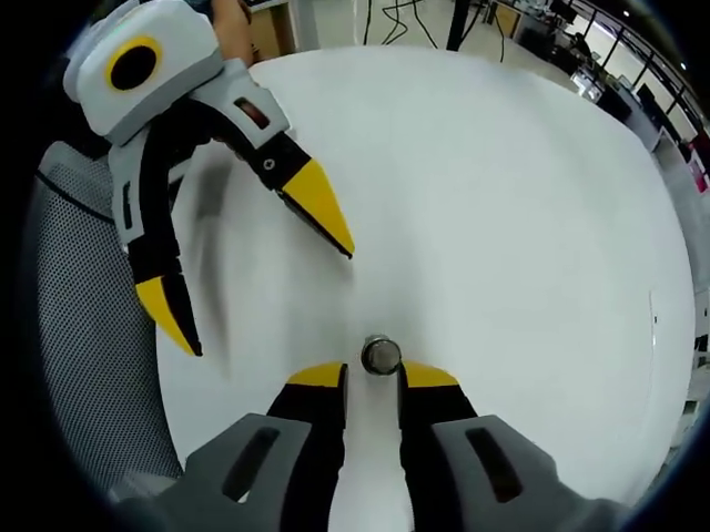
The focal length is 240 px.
The camera sees the surface at <482, 95> at a depth of 8.5 in.
The camera sees the surface at <302, 305> at a depth of 5.7 in.
The camera sees the surface at <551, 241> at a depth of 6.1 in.
The camera sees the surface at <366, 265> at a depth of 6.0 in.
The camera sees the surface at <270, 388> at a depth of 5.1 in.
The camera sees the surface at <251, 343> at a depth of 5.4 in.
A string stretched from the surface at <366, 265> to the surface at <482, 95> would measure 10.7 in.
The surface at <270, 388> and the surface at <551, 241> sit about 9.7 in from each other.
